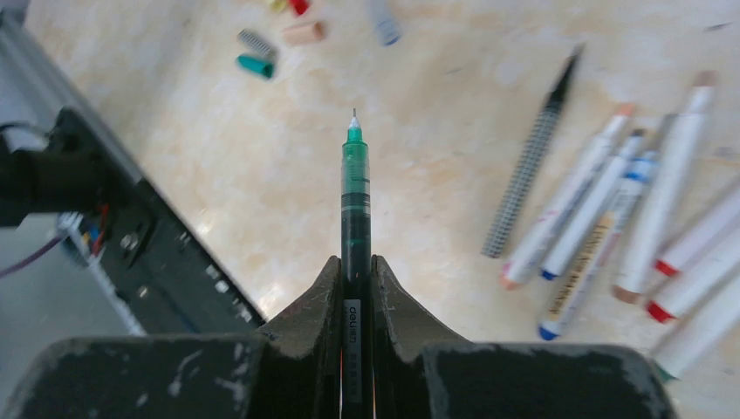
farther from camera (the surface at (650, 58) vs the surface at (361, 63)) = The surface at (361, 63)
measured depth of the surface at (314, 140) = 0.28 m
depth of the surface at (650, 109) = 0.18 m
the surface at (502, 158) observed depth = 0.22 m
depth at the surface at (309, 131) = 0.28 m
the surface at (620, 99) distance from lens = 0.19 m
spatial distance the surface at (620, 99) to the surface at (361, 63) = 0.15 m
line length the surface at (502, 158) to the surface at (650, 58) = 0.08 m
